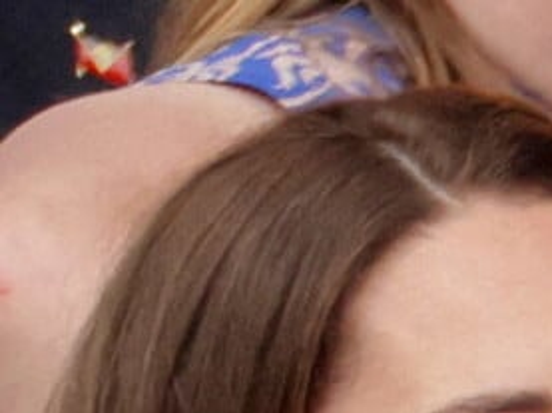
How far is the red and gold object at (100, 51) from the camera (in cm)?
873.3
